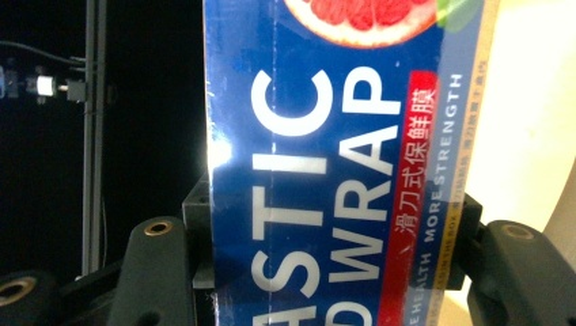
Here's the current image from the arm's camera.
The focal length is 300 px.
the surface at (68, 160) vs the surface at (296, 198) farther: The surface at (68, 160).
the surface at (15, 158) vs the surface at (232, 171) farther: The surface at (15, 158).
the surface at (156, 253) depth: 7 centimeters.
